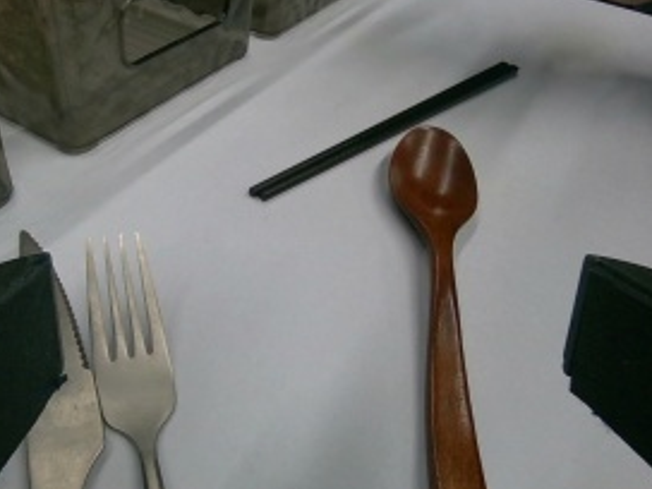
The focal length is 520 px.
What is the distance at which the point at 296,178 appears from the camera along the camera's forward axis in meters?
0.245

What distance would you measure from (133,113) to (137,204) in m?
0.060

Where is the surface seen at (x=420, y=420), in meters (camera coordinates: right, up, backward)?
(0.030, -0.057, -0.175)

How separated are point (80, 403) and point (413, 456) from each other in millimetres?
103

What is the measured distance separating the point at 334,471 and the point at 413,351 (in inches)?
2.17

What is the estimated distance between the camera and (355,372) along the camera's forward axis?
18.2 cm

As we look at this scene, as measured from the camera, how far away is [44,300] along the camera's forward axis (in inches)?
2.97

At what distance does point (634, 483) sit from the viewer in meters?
0.176

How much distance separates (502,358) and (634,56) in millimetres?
351

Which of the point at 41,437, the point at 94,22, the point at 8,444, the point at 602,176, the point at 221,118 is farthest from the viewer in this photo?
the point at 602,176

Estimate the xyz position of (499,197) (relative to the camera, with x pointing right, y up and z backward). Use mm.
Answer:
(86, 24, -272)

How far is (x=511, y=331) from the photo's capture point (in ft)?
0.691

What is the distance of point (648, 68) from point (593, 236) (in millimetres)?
237

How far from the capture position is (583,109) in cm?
35.8

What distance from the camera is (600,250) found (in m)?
0.258

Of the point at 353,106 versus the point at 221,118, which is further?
the point at 353,106

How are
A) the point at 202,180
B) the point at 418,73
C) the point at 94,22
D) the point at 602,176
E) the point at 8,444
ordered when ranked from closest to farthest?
the point at 8,444
the point at 94,22
the point at 202,180
the point at 602,176
the point at 418,73

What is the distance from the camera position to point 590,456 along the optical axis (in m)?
0.179

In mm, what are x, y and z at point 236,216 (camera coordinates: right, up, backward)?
(-40, 12, -224)

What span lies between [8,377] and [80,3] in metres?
0.174

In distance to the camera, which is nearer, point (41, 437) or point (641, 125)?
point (41, 437)

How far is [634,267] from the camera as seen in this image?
8.2 cm

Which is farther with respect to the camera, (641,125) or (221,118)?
(641,125)
